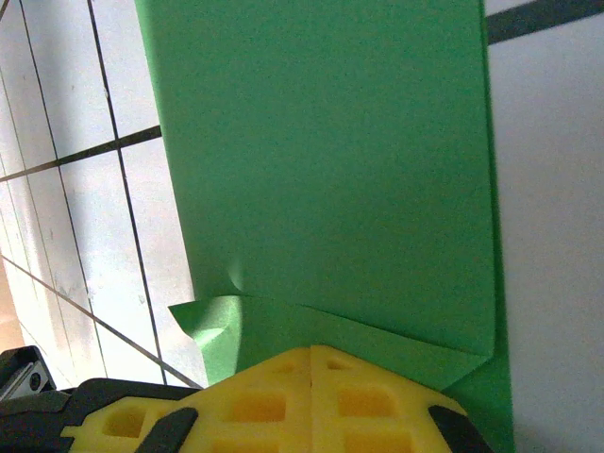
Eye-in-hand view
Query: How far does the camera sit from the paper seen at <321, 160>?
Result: roughly 3.1 inches
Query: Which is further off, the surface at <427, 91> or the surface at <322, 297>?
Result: the surface at <322, 297>
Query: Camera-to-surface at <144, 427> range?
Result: roughly 4.0 inches
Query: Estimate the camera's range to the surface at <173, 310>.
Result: roughly 5.1 inches
